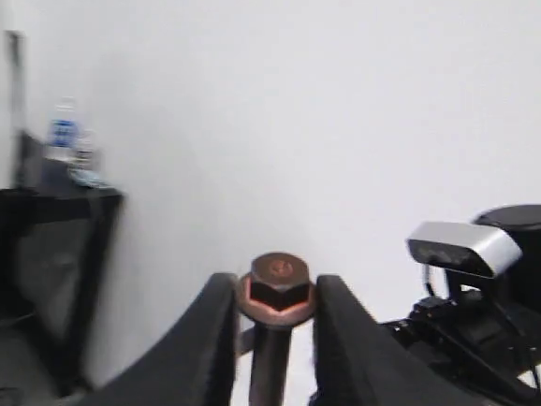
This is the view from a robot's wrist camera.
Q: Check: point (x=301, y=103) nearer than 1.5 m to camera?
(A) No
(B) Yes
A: B
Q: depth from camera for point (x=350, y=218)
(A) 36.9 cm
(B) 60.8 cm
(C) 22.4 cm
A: B
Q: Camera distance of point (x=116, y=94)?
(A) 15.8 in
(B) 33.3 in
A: B
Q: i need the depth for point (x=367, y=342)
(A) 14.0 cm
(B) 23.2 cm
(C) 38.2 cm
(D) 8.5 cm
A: D
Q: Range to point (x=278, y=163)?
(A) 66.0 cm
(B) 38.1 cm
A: A
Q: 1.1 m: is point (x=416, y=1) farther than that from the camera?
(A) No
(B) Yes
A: A
